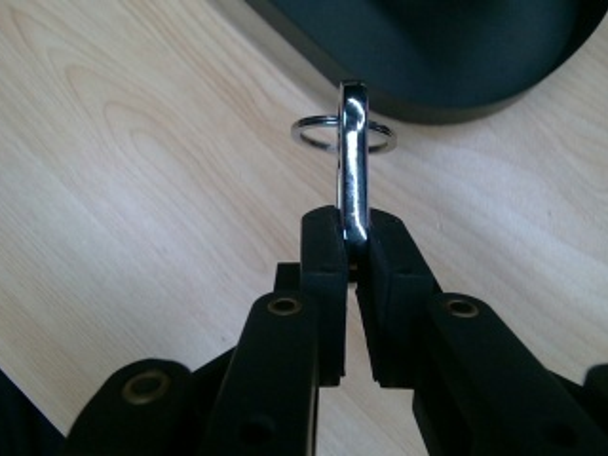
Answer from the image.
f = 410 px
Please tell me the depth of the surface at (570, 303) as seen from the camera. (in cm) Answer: 20.5 centimeters.
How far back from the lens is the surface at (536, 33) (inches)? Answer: 8.3 inches.
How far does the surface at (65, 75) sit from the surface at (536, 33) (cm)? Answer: 25.1 centimeters.
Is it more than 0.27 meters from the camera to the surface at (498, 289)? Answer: No.
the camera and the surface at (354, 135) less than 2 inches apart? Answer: No.
